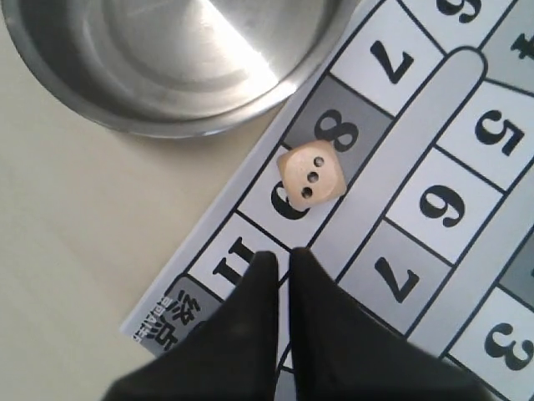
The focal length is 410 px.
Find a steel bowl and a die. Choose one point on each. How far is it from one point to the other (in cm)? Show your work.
Steel bowl: at (165, 68), depth ≈ 23.5 cm
Die: at (310, 169), depth ≈ 19.8 cm
Offset across the image ≈ 9.8 cm
Depth offset = 23.5 − 19.8 = 3.7 cm
Total distance = √(offset across the image² + depth offset²) = √(9.8² + 3.7²) = 10.5 cm
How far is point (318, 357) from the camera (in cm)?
6.3
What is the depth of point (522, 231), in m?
0.215
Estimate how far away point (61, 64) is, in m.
0.221
